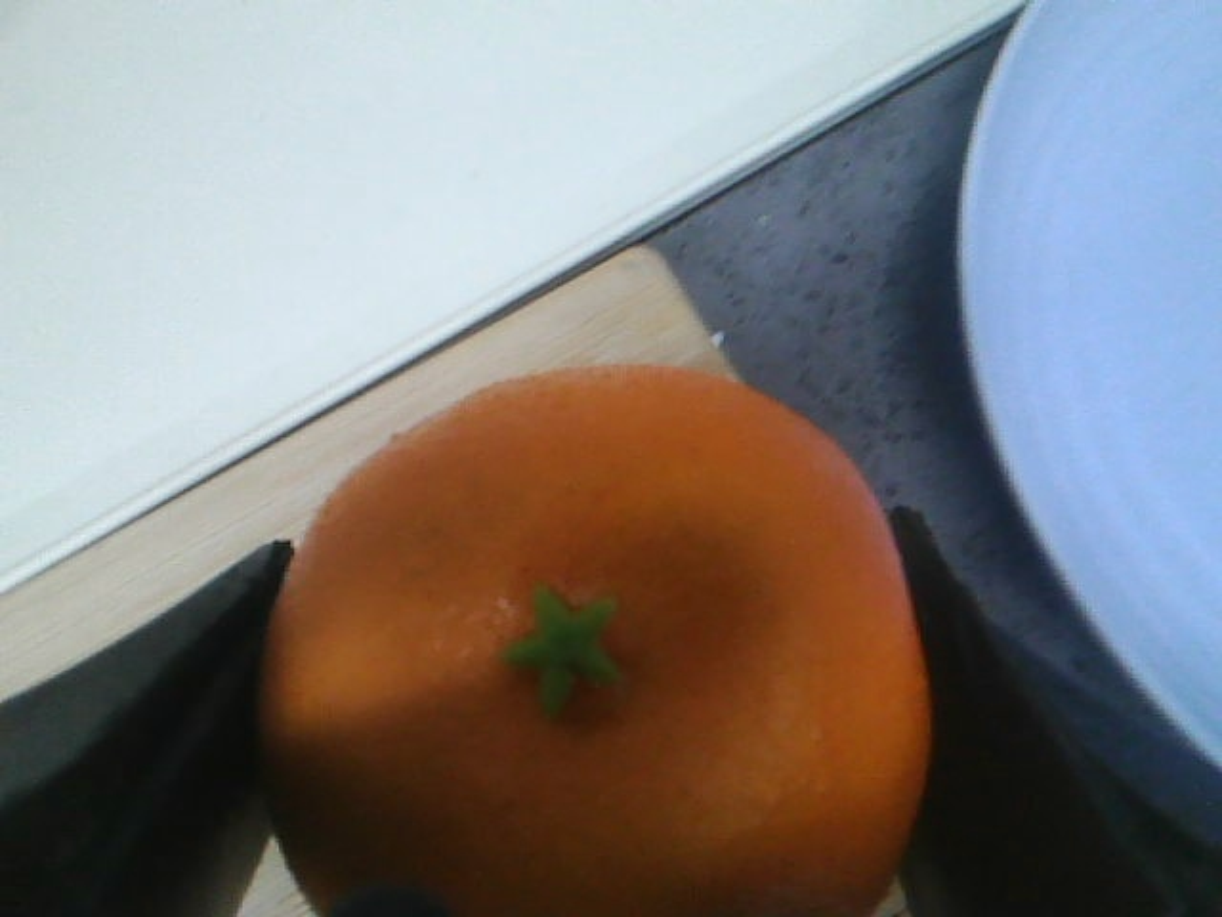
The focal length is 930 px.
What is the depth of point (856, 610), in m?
0.09
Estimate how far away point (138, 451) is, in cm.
19.3
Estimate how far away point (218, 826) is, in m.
0.09
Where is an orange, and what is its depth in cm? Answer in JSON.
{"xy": [739, 774], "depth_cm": 7.7}
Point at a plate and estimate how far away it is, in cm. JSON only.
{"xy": [1093, 190], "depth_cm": 20.7}
